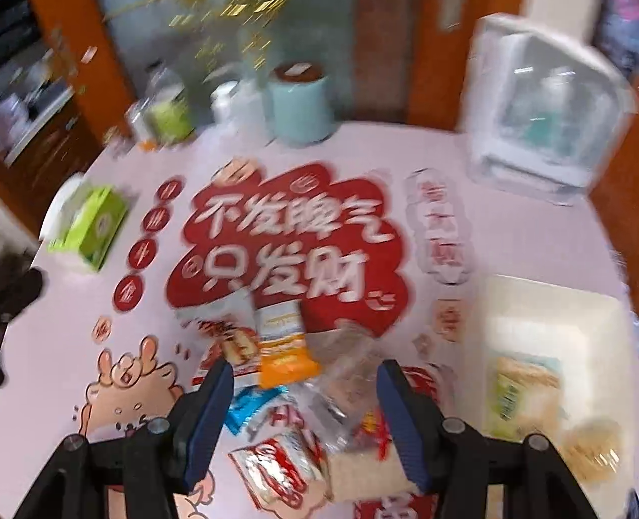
Work out how far pixel column 90, row 363 is from the camera's viewpoint. (Unit: cm)
Answer:
31.6 cm.
Depth to pixel column 251, row 481, please. (Unit: cm)
Answer:
24.3 cm.
Length of the straight line joining pixel column 251, row 481 and pixel column 136, row 324 in cm?
Answer:
24.8 cm.
What depth would a depth sensor at the camera report for pixel column 334, row 23 in cm?
Answer:
44.5 cm.
Is pixel column 136, row 324 nearer to the point the photo was taken from than pixel column 537, row 236?
Answer:
Yes.
So how far is pixel column 378, row 444 from pixel column 537, row 236 in cm?
Answer:
41.1 cm.
Looking at this photo, what's the depth of pixel column 378, row 444 in cm?
Answer:
25.9 cm.
camera to pixel column 374, row 419 distance pls
(Unit: cm)
Answer:
27.4 cm.
